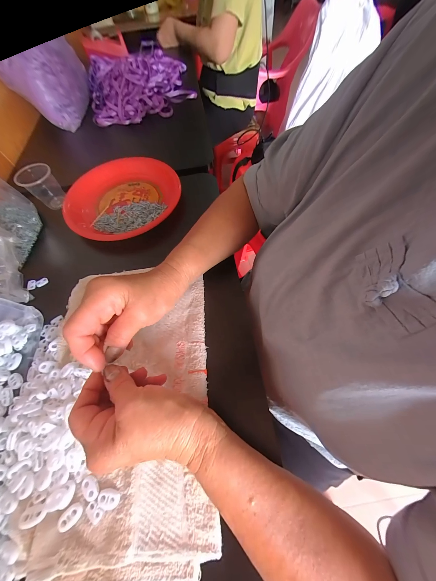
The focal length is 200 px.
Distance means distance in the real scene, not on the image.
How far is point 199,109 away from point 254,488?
92.2cm

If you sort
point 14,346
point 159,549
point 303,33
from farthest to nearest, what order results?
1. point 303,33
2. point 14,346
3. point 159,549

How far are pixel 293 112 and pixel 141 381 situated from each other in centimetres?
153.1

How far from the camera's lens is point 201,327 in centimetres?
28.3

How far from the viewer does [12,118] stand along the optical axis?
0.484 meters

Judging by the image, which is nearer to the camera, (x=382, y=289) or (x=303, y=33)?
(x=382, y=289)

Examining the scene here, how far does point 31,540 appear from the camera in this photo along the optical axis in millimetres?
192

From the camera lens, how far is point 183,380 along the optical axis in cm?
25.5

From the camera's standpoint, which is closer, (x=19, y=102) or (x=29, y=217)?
(x=29, y=217)

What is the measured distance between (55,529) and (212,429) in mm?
194

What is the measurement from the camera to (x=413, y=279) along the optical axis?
130 millimetres

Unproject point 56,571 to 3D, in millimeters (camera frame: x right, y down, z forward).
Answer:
(-149, 260, 184)

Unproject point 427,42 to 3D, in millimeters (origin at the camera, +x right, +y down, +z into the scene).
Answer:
(138, -164, 131)

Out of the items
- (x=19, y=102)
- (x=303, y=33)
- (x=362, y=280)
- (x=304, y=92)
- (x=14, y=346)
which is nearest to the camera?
(x=362, y=280)

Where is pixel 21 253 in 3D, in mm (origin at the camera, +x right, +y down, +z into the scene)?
(-356, -67, 362)

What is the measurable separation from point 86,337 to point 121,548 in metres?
0.208

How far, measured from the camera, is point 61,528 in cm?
19.7

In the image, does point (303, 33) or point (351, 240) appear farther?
point (303, 33)

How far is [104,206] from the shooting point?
1.336 ft

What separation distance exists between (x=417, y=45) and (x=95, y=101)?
782mm

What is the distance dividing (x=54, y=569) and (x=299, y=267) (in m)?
0.373

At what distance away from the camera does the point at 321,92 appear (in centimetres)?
106.1

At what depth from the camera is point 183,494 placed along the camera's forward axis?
0.691 feet
